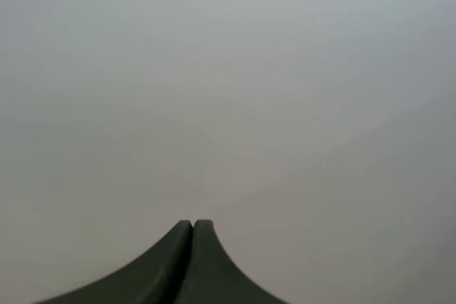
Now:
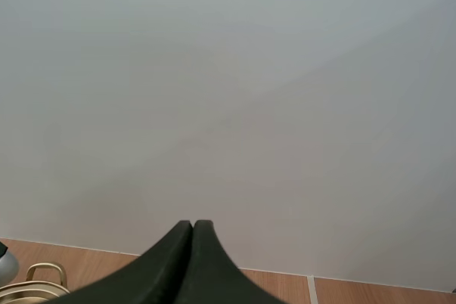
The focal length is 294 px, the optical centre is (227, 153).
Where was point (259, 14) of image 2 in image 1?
[230, 137]
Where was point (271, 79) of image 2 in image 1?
[241, 186]
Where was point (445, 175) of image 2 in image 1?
[400, 269]
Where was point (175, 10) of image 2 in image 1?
[162, 132]
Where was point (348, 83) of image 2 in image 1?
[306, 190]
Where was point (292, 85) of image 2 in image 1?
[259, 191]
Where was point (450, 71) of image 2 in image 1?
[385, 181]
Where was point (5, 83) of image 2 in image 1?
[3, 186]
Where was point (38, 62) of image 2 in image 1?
[38, 168]
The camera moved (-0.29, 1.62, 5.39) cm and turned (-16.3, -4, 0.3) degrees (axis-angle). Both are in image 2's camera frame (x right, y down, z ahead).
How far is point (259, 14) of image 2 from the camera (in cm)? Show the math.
Same point in image 1: (230, 137)
Lens distortion: small
With the camera's turn undone = (230, 137) rotated by (16.3, 4, -0.3) degrees = (251, 49)
Parallax in y = 49 - 14 = 35 px
Pixels from centre = 49 - 153 = -104 px
Depth = (focal length × move down - pixels from centre × move ahead) / parallax = (294 × 1.62 - (-104) × 5.39) / 35 = (476.28 - (-560.56)) / 35 = 1036.84 / 35 = 29.6 cm
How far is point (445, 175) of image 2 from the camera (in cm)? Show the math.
Same point in image 1: (400, 269)
Lens distortion: small
With the camera's turn undone = (400, 269) rotated by (16.3, 4, -0.3) degrees = (416, 182)
Parallax in x = 416 - 445 = -29 px
Pixels from centre = 416 - 227 = 189 px
Depth = (focal length × move right - pixels from centre × move ahead) / parallax = (294 × (-0.29) - 189 × 5.39) / (-29) = (-85.26 - 1018.71) / (-29) = -1103.97 / (-29) = 38.1 cm
